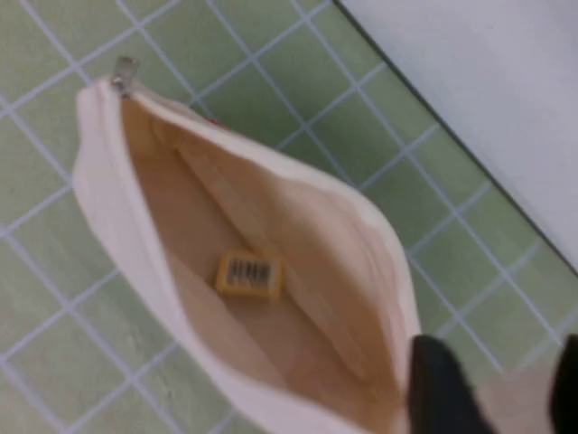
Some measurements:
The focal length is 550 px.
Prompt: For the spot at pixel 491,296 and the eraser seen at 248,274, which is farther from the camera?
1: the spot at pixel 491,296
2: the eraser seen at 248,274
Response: 1

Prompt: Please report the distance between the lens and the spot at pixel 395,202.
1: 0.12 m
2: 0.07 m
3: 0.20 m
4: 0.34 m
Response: 4

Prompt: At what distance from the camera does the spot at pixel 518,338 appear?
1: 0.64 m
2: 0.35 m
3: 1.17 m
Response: 2

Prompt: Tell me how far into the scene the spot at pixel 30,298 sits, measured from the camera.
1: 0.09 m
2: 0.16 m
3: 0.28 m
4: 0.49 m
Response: 3

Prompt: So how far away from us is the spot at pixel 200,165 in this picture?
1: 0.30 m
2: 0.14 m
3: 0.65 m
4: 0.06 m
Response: 1

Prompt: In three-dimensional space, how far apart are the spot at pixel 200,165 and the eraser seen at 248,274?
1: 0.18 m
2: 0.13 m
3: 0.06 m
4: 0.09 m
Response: 3

